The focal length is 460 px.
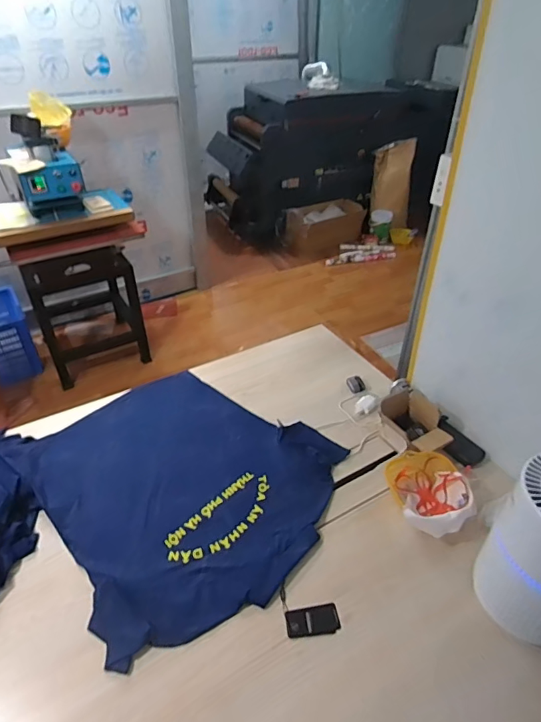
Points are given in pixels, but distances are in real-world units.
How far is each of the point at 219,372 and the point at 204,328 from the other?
1.515 m

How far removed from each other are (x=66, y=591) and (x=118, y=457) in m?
0.339

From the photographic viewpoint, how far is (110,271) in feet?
7.589

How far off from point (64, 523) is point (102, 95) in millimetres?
2237

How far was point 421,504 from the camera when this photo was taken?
3.405ft

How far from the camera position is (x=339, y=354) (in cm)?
147.3

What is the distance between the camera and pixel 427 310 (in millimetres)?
1150

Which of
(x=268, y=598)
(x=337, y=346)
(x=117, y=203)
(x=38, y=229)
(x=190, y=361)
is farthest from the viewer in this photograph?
(x=190, y=361)

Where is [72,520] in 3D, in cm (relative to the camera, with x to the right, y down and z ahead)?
(-43.6, 35.2, 101.9)

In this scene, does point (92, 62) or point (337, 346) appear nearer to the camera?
point (337, 346)

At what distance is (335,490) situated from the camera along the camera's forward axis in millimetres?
1089

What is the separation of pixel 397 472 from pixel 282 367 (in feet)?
1.645

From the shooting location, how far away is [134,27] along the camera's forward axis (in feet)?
7.619

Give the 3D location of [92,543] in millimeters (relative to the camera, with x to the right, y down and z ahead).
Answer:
(-376, 386, 977)

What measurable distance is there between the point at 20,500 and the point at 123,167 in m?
2.173

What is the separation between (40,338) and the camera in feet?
8.617

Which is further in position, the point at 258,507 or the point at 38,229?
the point at 38,229

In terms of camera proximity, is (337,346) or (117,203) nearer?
(337,346)

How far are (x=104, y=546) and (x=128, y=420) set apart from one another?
381 millimetres

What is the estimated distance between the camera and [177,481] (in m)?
1.109

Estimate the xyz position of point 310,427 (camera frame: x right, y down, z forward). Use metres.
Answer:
(0.107, 0.181, 1.250)

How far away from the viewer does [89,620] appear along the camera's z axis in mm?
853

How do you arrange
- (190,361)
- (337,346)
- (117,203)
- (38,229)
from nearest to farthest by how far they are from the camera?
(337,346), (38,229), (117,203), (190,361)
